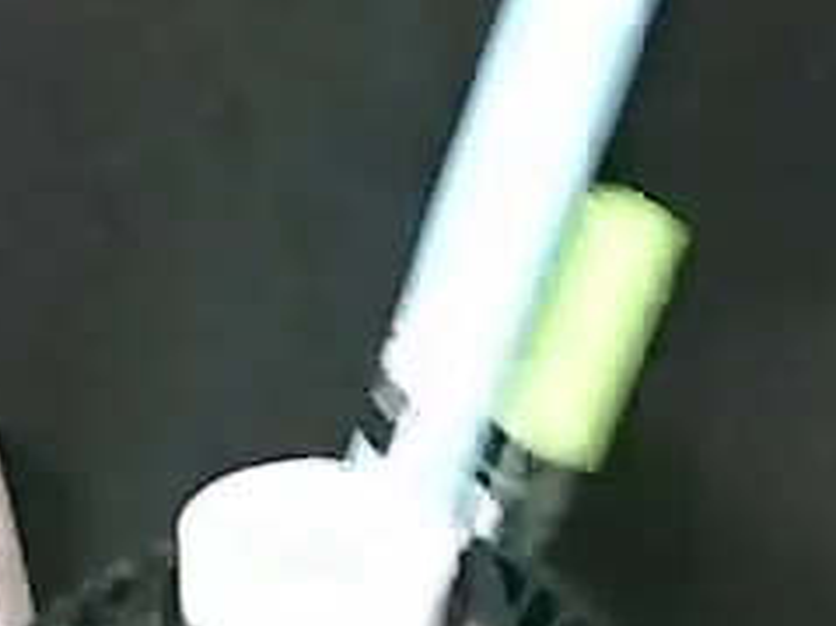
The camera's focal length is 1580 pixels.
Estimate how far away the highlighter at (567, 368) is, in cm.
15.4
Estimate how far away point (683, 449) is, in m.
0.164
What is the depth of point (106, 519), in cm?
17.3
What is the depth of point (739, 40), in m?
0.144
